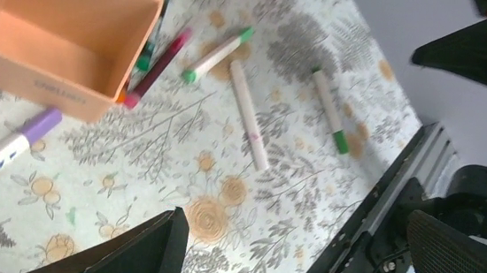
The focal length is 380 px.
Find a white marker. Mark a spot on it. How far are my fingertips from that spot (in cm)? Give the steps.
Where the fingertips would meet: at (294, 214), depth ≈ 14.9 cm
White marker: at (236, 70), depth ≈ 40.9 cm
Forward = object depth - fingertip depth = 40.9 - 14.9 = 26.0 cm
Right of the fingertips ≈ -6.6 cm
Down from the fingertips ≈ -12.3 cm
Straight-line distance = √(forward² + right² + down²) = √(26.0² + (-6.6)² + (-12.3)²) = 29.5 cm
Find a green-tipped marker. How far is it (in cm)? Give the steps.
Position in the image: (320, 79)
Edge pixels: (316, 67), (345, 153)
Size in the image = √((345 - 316)² + (153 - 67)²) = 91 px
True size ≈ 12.2 cm
Distance from the camera = focal length · true size / size in the image = 380 · 12.2 / 91 = 50.9 cm
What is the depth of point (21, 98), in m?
0.262
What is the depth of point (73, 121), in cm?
28.2
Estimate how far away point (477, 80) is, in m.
0.300
